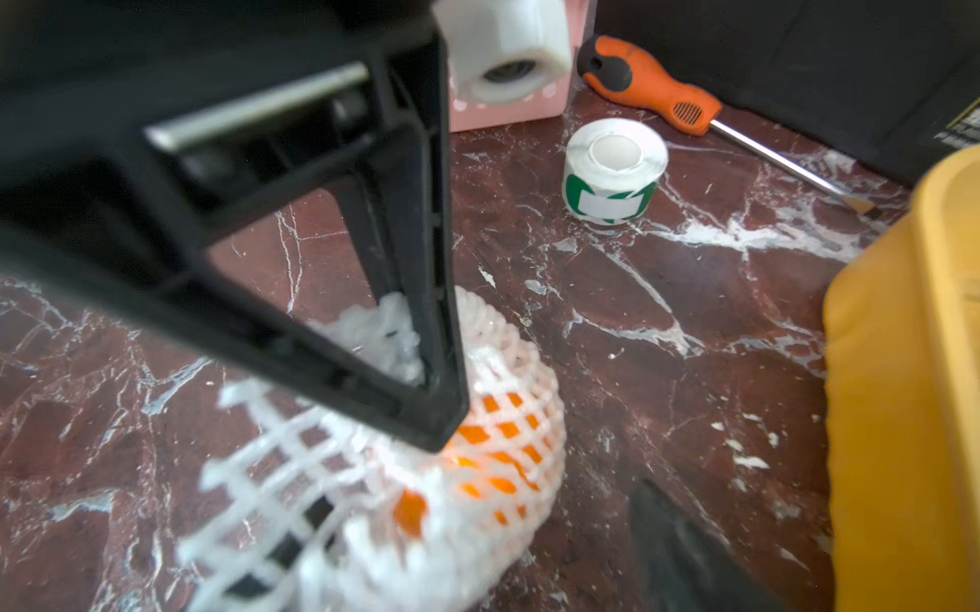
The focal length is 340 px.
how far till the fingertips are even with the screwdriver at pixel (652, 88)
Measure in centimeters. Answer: 19.7cm ahead.
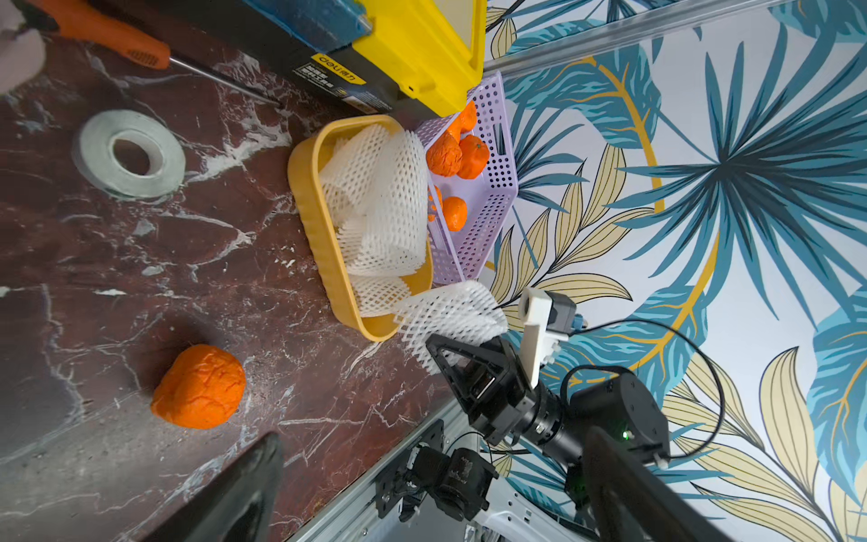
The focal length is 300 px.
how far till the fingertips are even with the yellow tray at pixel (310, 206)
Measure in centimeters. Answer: 24.6cm ahead.
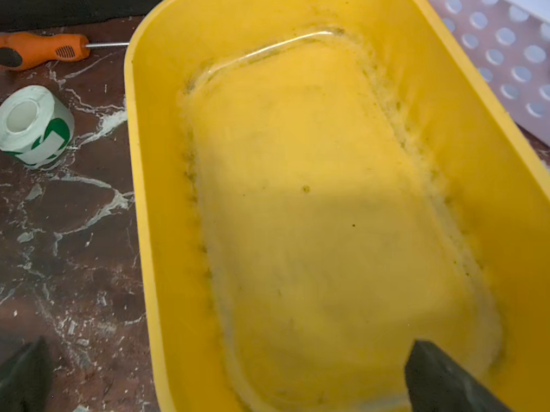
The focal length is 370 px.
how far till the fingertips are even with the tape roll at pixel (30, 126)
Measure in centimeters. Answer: 18.5cm ahead.
